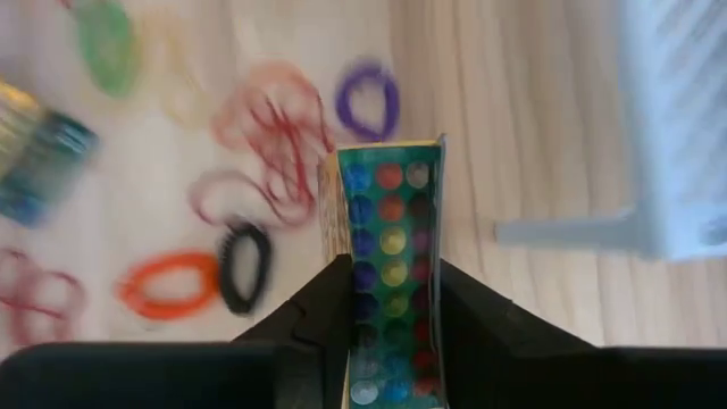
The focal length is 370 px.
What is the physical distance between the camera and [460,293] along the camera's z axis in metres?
0.08

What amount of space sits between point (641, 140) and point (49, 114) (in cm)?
30.5

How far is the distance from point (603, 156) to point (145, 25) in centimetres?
34.7

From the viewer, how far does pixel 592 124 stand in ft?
0.93

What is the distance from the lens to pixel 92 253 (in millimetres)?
233

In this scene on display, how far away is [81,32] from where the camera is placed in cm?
24.0

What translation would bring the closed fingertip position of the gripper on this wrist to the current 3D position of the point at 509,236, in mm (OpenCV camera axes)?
(91, 2, 141)

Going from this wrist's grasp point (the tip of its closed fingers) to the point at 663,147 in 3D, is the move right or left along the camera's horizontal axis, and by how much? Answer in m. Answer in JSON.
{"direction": "right", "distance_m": 0.102}

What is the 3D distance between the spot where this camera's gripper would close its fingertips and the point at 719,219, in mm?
126

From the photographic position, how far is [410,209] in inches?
3.63

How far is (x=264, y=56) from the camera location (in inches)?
10.04

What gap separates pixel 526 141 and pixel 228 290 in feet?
0.78

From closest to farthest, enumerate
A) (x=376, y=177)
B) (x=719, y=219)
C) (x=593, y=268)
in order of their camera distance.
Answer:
1. (x=376, y=177)
2. (x=719, y=219)
3. (x=593, y=268)

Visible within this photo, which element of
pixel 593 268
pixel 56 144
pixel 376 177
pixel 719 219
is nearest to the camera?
pixel 376 177

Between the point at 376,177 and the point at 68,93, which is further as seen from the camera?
the point at 68,93

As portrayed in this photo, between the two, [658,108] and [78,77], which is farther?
[78,77]

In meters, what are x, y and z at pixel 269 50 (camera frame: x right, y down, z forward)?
(-0.063, -0.109, 0.256)

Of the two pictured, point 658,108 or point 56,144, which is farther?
point 56,144

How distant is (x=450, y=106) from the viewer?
0.887 ft

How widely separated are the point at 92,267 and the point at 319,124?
174mm

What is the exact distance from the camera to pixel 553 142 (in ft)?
0.92

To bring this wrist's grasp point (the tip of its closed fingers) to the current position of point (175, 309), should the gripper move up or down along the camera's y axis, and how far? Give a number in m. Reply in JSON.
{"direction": "down", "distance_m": 0.048}

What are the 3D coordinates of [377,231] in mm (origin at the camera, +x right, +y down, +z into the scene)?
(4, 6, 92)

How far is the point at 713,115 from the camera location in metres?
0.14

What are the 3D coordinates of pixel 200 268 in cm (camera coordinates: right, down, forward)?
(-10.5, 4.1, 24.1)

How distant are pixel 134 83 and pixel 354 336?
242mm

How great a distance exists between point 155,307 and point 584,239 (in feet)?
0.83
